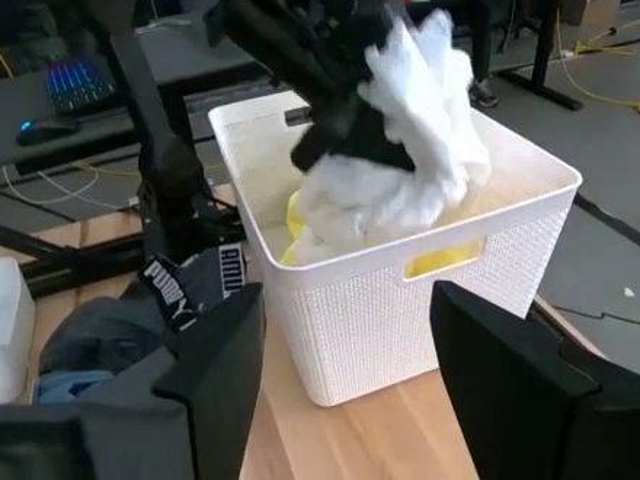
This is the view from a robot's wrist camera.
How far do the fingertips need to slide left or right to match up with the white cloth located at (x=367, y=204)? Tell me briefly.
Approximately 0.038m to the right.
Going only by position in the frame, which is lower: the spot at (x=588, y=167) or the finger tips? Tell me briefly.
The finger tips are lower in the frame.
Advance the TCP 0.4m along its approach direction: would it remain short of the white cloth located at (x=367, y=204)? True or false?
False.
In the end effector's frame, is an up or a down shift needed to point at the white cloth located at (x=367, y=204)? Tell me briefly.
You'd move down.
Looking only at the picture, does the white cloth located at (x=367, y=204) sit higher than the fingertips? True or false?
True.
